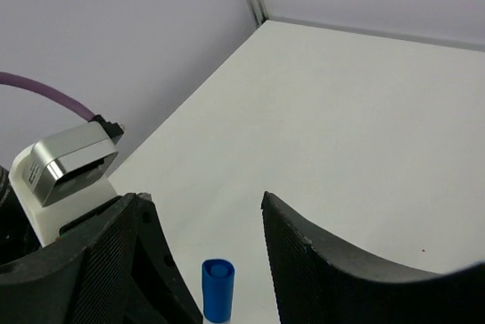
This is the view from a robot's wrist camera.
Operator: Verify: width of the dark blue pen cap > 3 cm? Write 1 for yes and 0 for no.
Robot: 0
Operator: Estimate depth: the dark blue pen cap. No need to be exact.
Robot: Approximately 17 cm.
Operator: Actual length of the dark blue pen cap, please. No need to be exact.
Robot: Approximately 3 cm.
